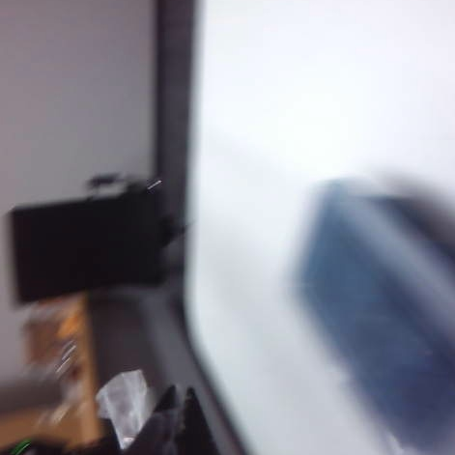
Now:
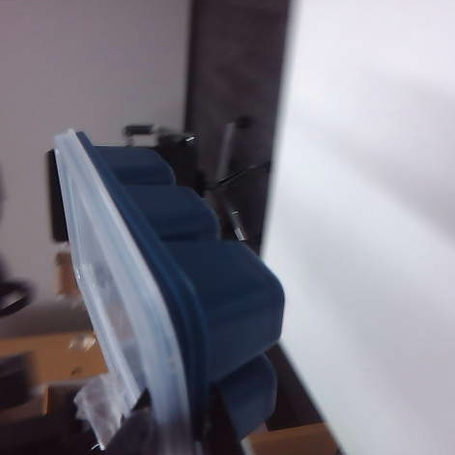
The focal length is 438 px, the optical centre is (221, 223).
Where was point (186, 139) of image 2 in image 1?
[148, 187]
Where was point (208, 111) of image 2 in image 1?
[171, 160]
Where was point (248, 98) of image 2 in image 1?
hidden
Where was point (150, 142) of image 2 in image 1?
[116, 191]
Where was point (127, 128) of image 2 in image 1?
[89, 183]
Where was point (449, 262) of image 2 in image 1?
hidden
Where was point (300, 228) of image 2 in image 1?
[217, 244]
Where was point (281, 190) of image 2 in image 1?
[199, 211]
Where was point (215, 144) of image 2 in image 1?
[181, 190]
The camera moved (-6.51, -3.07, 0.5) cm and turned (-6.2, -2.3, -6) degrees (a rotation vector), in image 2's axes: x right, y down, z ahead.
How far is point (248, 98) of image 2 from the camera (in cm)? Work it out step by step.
Match in image 1: hidden, so can't triangulate
Depth ≈ 220.8 cm
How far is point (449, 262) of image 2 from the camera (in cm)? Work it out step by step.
Match in image 1: hidden, so can't triangulate
Depth ≈ 26.1 cm
